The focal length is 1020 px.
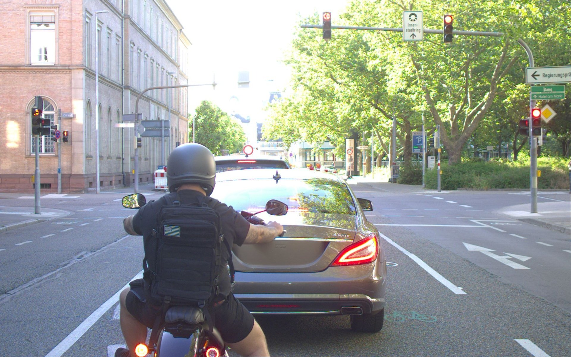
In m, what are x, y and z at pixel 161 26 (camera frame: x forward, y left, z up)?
(73.01, 8.73, 10.60)

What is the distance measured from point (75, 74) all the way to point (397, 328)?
134 ft

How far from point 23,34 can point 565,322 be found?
42.1 m

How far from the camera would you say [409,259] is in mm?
15948

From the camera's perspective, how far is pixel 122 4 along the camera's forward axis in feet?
184

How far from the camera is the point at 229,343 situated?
5.23 m

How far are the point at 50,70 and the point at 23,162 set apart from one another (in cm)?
453

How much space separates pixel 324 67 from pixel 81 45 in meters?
30.5

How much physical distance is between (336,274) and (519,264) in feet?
27.2

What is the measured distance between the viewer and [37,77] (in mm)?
48342

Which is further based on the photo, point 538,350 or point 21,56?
point 21,56

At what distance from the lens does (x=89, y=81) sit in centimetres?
4827

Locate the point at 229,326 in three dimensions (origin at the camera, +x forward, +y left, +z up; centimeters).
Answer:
(508, 27, -75)

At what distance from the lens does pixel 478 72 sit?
60.0m

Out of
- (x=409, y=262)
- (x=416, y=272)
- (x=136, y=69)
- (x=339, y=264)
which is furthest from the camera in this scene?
(x=136, y=69)

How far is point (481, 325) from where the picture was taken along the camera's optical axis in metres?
9.57

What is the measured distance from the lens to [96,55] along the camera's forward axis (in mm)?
50549

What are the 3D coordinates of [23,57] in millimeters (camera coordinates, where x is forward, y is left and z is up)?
(48338, 12352, 5543)

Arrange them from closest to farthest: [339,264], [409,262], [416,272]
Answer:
[339,264] → [416,272] → [409,262]

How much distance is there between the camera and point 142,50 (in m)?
63.4

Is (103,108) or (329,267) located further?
(103,108)

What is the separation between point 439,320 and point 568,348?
170 cm
